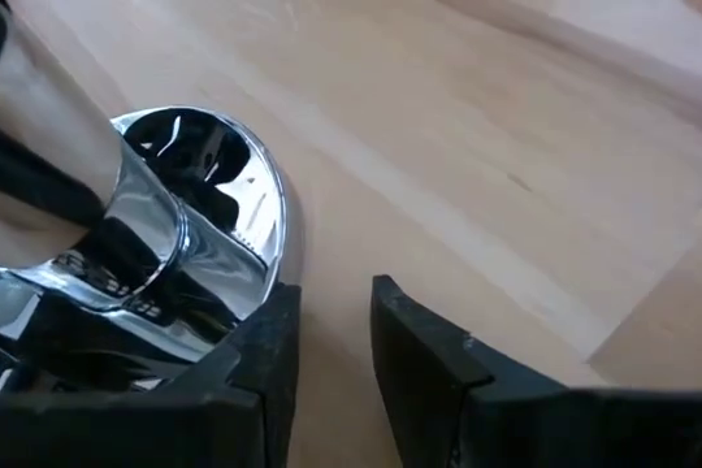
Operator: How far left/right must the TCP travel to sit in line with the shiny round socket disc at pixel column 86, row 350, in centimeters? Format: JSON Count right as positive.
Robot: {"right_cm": -6.5}
